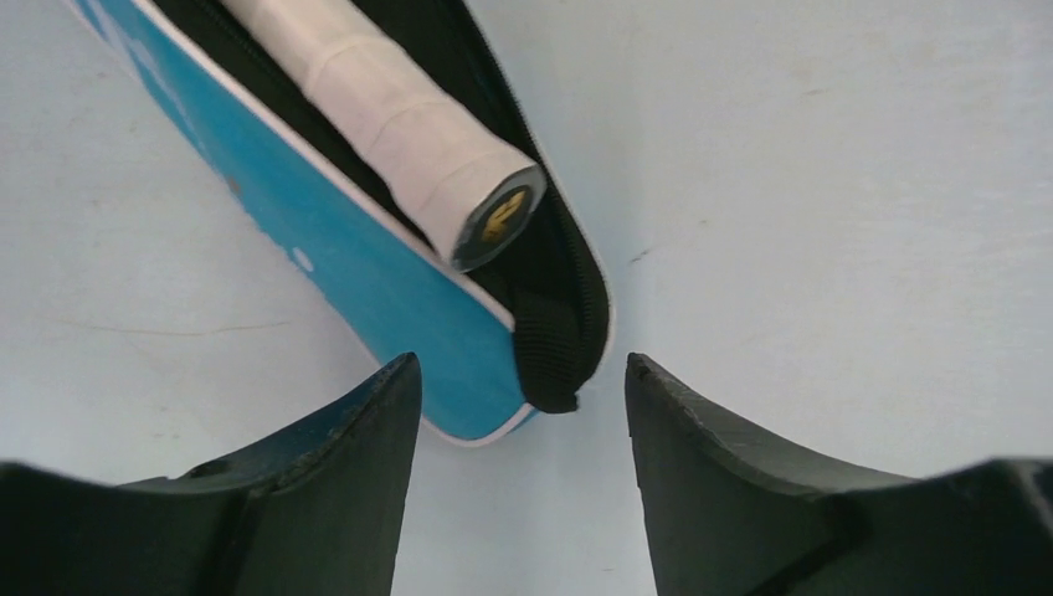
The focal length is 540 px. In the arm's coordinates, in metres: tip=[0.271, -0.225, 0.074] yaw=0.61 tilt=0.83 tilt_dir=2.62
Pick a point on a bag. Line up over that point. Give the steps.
Bag: pixel (502, 325)
Where the gripper would land: (523, 363)
Error right in the image ≈ -0.005 m
Error up in the image ≈ 0.011 m
Image right, in the arm's axes = (cos(yaw), sin(yaw)) = (cos(0.61), sin(0.61)) = (0.820, 0.573)
Image up, in the arm's axes = (-sin(yaw), cos(yaw)) = (-0.573, 0.820)
Move = error right · image right + error up · image up = -0.005 · (0.820, 0.573) + 0.011 · (-0.573, 0.820) = (-0.010, 0.006) m
New position = tip + move = (0.271, -0.225) + (-0.010, 0.006) = (0.261, -0.219) m
Distance to move = √((-0.010)² + 0.006²) = 0.012 m
Lined up before moving (within 0.02 m)? 0.012 < 0.02, so yes
